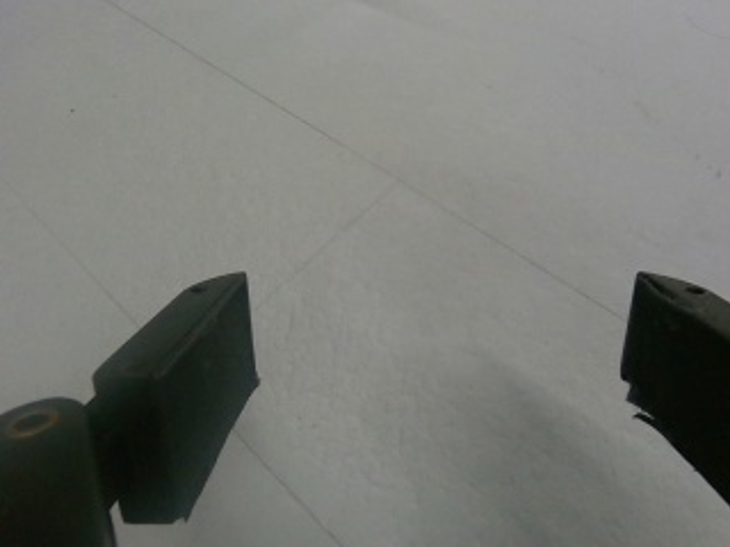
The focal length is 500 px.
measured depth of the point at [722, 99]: 0.183 m
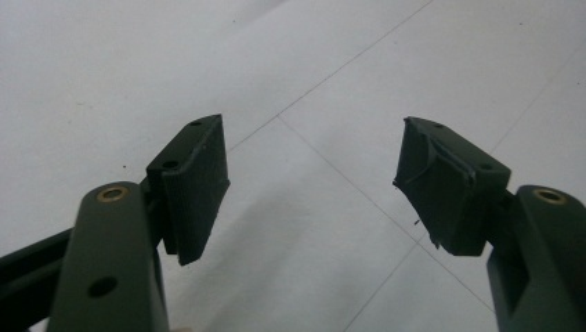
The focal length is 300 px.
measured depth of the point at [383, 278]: 0.125 m
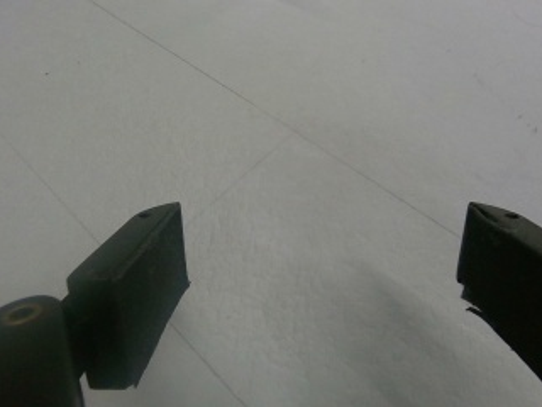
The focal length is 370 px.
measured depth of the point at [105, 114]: 0.184 m
